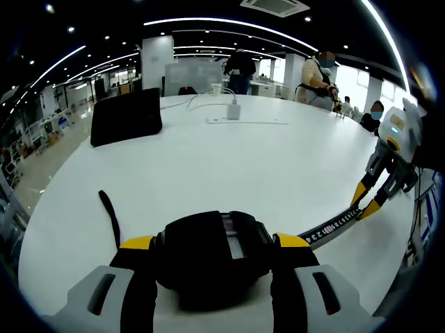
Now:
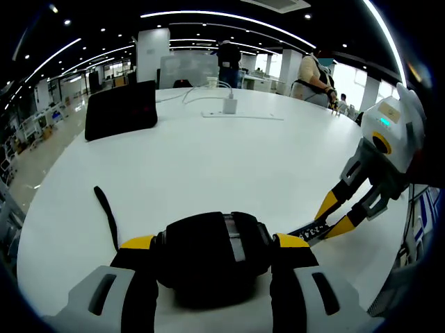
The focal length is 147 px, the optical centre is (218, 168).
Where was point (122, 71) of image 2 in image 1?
[128, 78]
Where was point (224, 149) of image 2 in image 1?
[228, 154]
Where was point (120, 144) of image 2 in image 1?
[125, 150]
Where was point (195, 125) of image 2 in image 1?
[199, 131]
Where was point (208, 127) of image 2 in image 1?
[212, 133]
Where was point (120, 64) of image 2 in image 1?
[125, 72]
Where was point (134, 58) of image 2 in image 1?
[139, 66]
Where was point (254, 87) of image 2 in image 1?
[259, 93]
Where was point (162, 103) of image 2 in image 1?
[166, 109]
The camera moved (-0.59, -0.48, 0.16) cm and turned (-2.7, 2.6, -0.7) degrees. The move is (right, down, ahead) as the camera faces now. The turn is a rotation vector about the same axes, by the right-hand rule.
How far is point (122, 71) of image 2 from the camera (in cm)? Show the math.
Match in image 1: (128, 78)
Lens distortion: too large to triangulate
Depth: about 368.3 cm
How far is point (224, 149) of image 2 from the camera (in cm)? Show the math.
Match in image 1: (228, 154)
Lens distortion: small
With the camera's turn undone = (228, 154) rotated by (2.7, -2.6, 0.7) degrees = (222, 147)
Disparity in x = 222 - 224 = -2 px, too small to triangulate
Depth: about 30.8 cm
